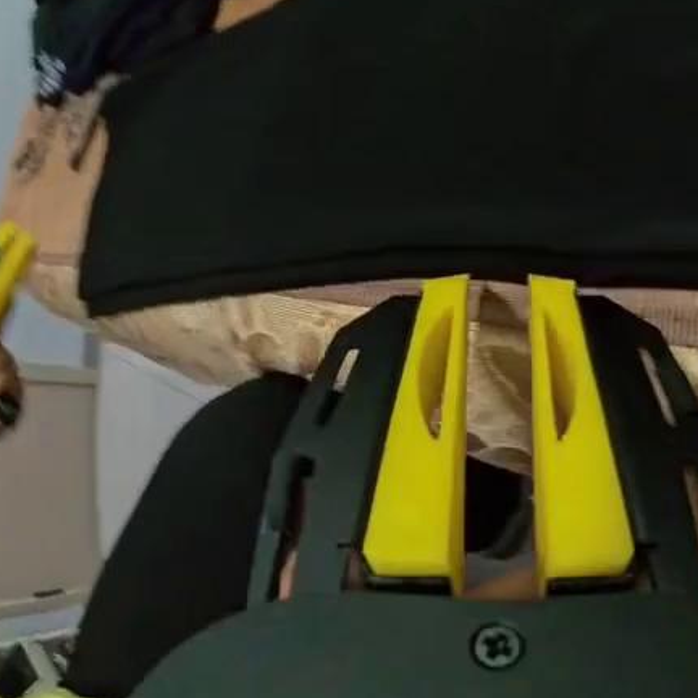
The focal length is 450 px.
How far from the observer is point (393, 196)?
8.58 inches

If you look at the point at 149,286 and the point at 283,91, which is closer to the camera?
the point at 283,91

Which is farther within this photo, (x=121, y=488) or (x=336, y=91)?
(x=121, y=488)

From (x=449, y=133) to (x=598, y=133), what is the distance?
2.89 inches

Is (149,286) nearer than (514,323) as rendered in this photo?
No

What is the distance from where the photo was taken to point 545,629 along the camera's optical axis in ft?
0.148

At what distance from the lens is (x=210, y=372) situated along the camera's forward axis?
38.8 cm

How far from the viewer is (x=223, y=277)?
30.2 cm

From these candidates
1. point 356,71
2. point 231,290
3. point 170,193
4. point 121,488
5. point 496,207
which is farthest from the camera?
point 121,488

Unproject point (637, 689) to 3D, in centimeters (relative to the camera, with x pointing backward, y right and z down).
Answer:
(-3.6, 2.8, 4.0)

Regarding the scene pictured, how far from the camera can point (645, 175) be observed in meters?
0.144

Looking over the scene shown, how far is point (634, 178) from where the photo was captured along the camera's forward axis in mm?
147

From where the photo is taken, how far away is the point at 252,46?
0.330m

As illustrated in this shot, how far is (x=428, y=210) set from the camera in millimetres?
204

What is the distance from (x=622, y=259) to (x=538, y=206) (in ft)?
0.144

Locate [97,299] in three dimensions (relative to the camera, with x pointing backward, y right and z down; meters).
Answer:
(-0.452, -0.265, -0.044)

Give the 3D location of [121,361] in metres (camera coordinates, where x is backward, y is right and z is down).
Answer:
(-1.722, -0.890, 0.059)

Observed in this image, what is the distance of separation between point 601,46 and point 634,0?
0.035 meters

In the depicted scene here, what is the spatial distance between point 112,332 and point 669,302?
1.762 ft

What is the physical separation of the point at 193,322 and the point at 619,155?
0.308 metres

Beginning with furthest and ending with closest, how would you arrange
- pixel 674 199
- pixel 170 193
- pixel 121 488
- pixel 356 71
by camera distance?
pixel 121 488, pixel 170 193, pixel 356 71, pixel 674 199

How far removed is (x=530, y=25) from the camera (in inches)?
7.10

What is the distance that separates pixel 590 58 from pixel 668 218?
0.090 meters
